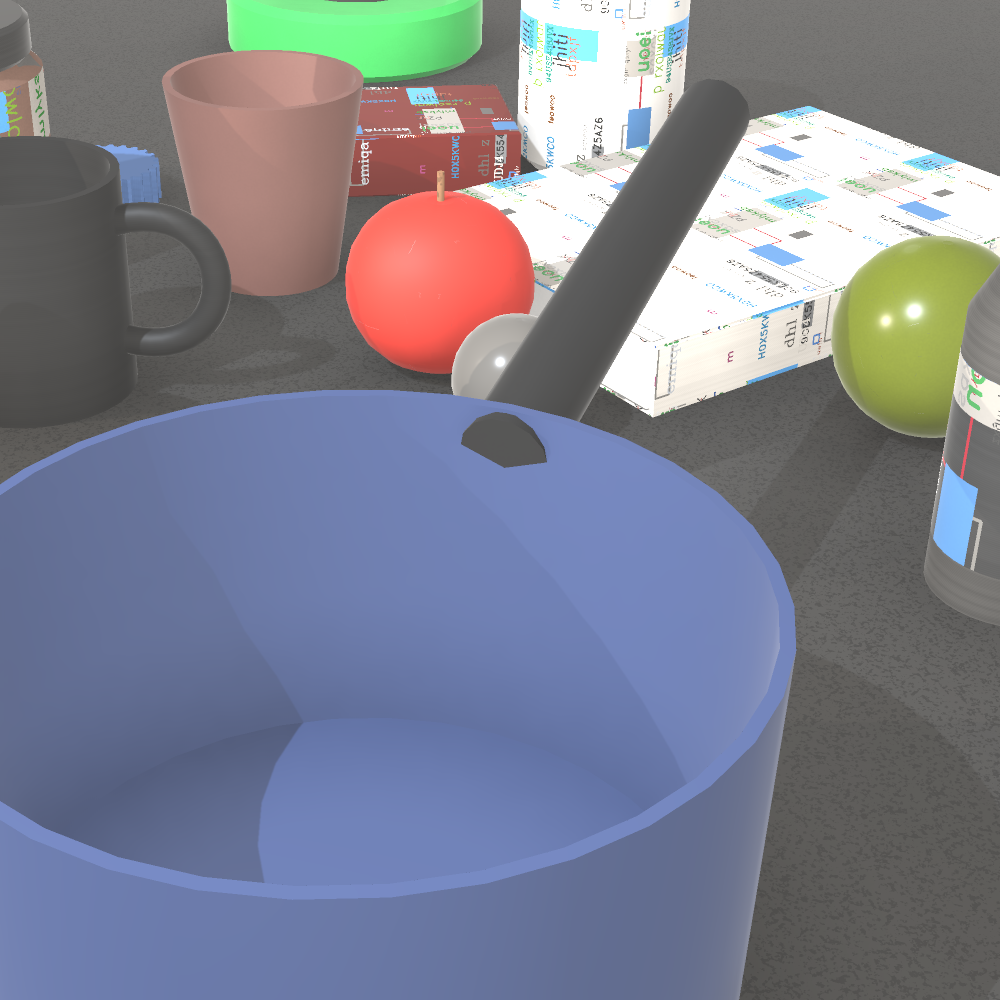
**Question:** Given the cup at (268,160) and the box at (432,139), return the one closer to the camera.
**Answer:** The cup

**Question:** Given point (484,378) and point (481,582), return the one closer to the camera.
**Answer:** Point (481,582)

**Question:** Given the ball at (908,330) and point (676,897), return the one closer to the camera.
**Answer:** Point (676,897)

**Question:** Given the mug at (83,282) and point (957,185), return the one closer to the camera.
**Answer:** The mug at (83,282)

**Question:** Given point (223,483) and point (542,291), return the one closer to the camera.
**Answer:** Point (223,483)

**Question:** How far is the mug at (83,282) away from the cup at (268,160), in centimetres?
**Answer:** 10.6 centimeters

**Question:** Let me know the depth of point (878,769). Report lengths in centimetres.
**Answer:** 45.0 centimeters

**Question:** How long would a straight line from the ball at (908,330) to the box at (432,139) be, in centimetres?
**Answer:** 28.4 centimeters

